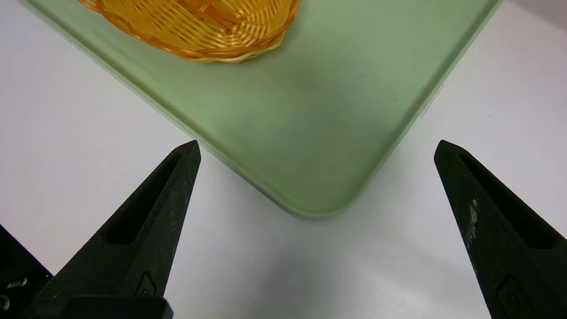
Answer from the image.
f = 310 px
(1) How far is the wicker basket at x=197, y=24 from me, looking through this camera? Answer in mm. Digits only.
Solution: 235
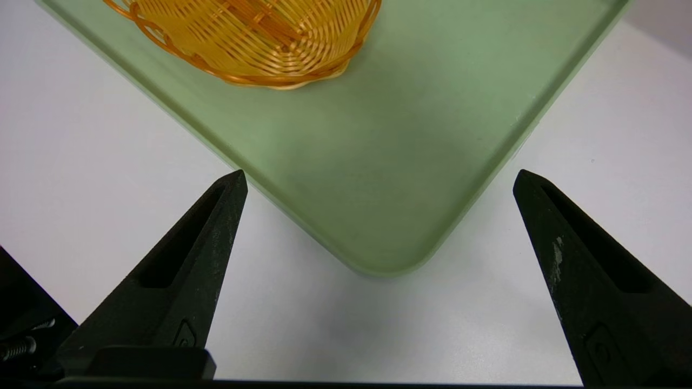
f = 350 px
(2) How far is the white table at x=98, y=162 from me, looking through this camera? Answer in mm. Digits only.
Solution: 234
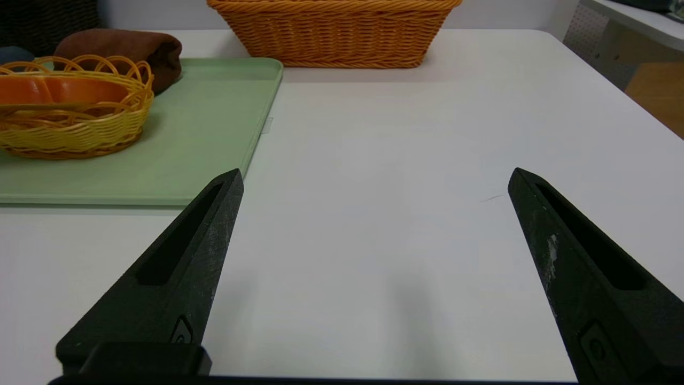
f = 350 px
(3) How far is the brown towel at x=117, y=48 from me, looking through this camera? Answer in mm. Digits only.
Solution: 360
